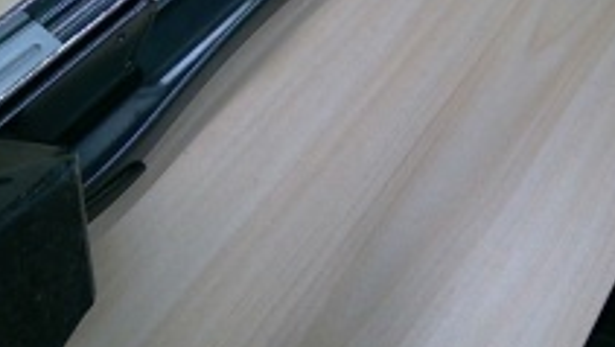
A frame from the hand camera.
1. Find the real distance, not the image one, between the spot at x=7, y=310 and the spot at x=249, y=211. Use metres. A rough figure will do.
0.12 metres
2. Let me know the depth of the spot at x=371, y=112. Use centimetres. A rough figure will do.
21 centimetres
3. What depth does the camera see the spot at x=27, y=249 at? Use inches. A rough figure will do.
3 inches
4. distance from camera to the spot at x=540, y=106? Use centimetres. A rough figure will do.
22 centimetres
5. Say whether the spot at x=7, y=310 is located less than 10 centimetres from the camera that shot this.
Yes
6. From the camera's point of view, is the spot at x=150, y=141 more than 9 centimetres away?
Yes
